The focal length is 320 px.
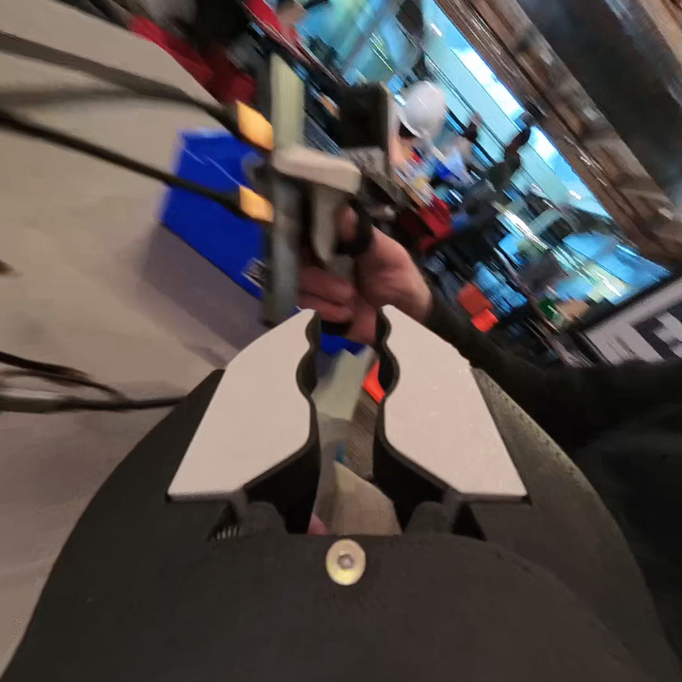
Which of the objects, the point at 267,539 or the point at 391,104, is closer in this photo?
the point at 267,539

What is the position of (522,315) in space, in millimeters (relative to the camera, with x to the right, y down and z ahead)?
(1656, -228, 2904)

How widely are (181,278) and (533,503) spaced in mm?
360

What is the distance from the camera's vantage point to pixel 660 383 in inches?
11.80

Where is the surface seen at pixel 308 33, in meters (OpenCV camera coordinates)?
(-0.445, -4.258, 4.446)

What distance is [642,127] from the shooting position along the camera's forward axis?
10.448 feet

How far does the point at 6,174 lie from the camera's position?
0.28 metres

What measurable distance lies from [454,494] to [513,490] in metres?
0.01

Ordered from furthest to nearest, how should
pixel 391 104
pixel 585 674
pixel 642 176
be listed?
pixel 642 176
pixel 391 104
pixel 585 674

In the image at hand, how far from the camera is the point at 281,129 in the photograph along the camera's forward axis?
0.542ft

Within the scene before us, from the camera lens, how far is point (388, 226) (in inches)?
90.12

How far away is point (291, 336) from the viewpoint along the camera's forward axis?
0.353 feet

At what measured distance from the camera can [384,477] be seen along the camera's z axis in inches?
2.95

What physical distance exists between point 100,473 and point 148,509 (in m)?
0.18

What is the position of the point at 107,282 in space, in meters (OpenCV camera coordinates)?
(-0.200, -0.050, 0.283)

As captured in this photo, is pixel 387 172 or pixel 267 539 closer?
pixel 267 539

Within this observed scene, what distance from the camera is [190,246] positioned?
1.251ft

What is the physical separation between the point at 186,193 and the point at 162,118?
30.3 centimetres

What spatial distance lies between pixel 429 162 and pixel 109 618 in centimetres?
202.5

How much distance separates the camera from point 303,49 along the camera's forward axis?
11.643ft

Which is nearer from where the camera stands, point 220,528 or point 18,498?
point 220,528

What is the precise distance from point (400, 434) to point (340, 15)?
665.0 cm

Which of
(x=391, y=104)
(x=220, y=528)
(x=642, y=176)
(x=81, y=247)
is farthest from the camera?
(x=642, y=176)
